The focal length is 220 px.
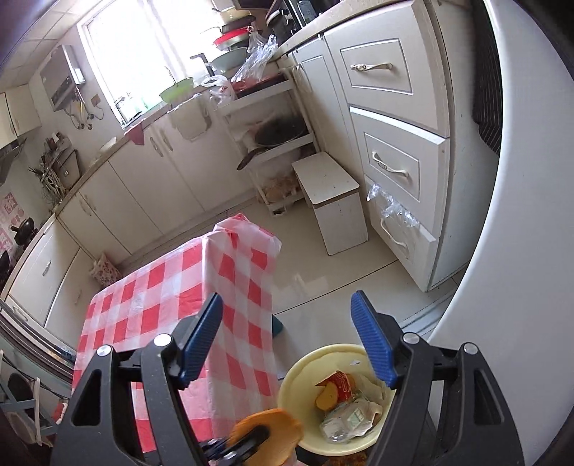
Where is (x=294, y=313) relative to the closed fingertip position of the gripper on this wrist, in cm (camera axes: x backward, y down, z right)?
(-60.9, 21.8, 2.4)

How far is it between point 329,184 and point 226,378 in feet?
2.165

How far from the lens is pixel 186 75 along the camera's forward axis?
1197 mm

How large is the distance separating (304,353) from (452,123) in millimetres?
684

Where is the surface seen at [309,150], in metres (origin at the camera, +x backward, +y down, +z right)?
(-1.019, -0.443, 0.108)

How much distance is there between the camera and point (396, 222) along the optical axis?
1.741ft

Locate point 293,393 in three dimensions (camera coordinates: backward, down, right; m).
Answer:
(-0.355, 0.297, 0.012)

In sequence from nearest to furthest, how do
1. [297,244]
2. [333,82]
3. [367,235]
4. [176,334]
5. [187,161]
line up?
[176,334] < [333,82] < [367,235] < [297,244] < [187,161]

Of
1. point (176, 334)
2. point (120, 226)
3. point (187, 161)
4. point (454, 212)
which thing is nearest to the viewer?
point (176, 334)

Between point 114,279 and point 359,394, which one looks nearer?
point 359,394

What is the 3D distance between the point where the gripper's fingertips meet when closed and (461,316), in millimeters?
181

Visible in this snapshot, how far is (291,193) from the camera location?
1100 millimetres

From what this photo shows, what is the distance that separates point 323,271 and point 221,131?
876mm

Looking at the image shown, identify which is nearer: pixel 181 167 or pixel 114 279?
pixel 181 167

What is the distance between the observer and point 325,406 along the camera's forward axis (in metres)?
0.435

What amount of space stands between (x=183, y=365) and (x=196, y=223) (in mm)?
1430

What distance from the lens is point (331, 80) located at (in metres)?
0.490

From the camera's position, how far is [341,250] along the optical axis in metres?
0.844

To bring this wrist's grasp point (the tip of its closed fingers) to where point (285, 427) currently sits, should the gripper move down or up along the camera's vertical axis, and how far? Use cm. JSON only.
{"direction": "down", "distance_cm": 14.3}

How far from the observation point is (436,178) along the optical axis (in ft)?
0.996

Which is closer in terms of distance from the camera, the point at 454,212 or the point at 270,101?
the point at 454,212

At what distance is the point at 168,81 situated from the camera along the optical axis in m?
1.180

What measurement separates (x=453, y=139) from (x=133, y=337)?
25.69 inches

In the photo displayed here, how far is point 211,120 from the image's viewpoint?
3.217 ft

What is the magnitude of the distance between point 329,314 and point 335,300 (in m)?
0.054

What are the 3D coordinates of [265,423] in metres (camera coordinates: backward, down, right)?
(-0.152, 0.170, -0.020)

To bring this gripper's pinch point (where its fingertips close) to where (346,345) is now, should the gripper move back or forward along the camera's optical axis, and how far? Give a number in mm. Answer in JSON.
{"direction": "forward", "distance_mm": 229}
